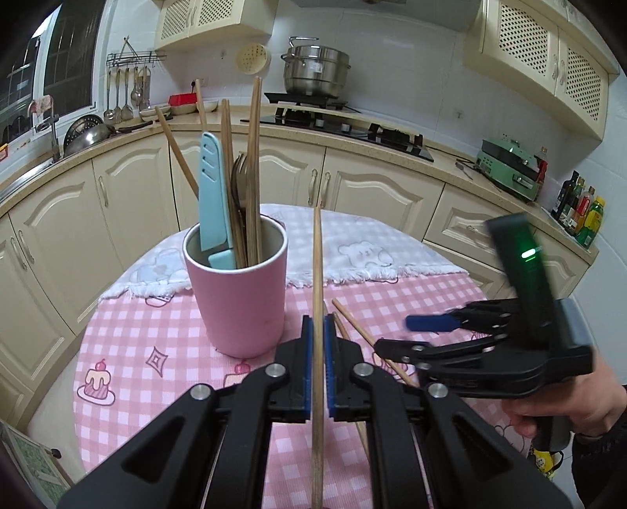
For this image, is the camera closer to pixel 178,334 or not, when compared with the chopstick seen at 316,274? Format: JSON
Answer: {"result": false}
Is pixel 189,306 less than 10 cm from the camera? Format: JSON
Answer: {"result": false}
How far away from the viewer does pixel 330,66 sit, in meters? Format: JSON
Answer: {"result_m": 0.742}
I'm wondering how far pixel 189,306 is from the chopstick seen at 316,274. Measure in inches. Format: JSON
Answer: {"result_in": 7.0}
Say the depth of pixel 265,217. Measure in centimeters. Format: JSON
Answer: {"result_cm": 20.1}
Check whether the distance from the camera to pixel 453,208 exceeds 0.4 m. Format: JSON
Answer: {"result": true}
